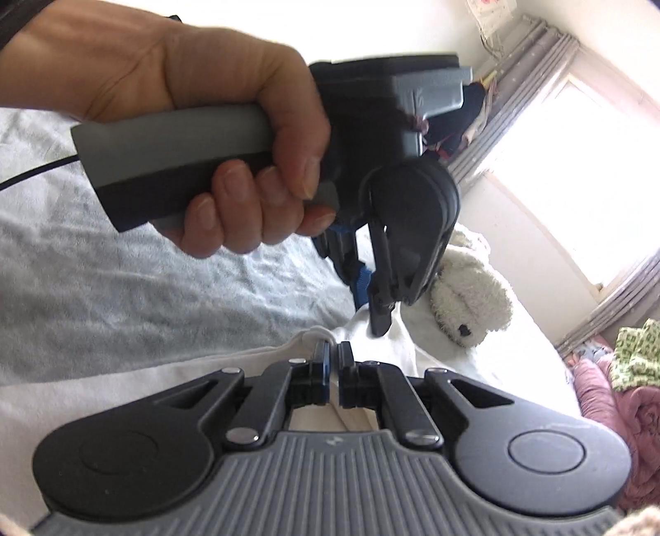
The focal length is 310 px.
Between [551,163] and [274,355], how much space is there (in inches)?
112.35

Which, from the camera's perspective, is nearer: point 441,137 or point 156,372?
point 156,372

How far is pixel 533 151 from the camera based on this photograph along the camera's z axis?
2105mm

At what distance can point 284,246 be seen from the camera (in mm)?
291

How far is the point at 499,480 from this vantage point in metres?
0.04

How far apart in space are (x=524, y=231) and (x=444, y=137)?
0.99 metres

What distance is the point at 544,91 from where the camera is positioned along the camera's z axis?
5.870ft

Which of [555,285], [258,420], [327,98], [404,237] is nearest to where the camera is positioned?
[258,420]

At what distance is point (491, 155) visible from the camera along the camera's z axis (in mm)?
2148

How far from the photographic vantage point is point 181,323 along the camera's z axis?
0.530 ft

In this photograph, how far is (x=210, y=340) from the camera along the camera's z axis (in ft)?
0.55

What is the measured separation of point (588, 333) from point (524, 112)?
1804mm

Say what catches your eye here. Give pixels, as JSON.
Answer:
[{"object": "window", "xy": [578, 165]}]

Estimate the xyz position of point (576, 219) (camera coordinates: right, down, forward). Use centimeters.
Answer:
(203.9, -44.9, 192.9)

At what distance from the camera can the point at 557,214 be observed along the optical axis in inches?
79.77

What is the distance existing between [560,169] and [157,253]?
2877 millimetres

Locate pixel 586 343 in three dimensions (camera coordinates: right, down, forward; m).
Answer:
(1.776, 0.490, 1.542)

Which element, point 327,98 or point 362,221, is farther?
point 362,221
